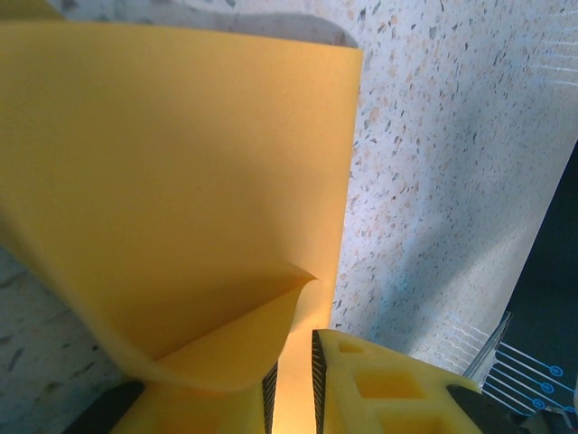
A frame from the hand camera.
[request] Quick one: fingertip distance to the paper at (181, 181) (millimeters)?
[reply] The paper at (181, 181) is 56mm away.
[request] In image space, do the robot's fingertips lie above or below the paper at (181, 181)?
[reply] The robot's fingertips appear below the paper at (181, 181) in the 2D image.
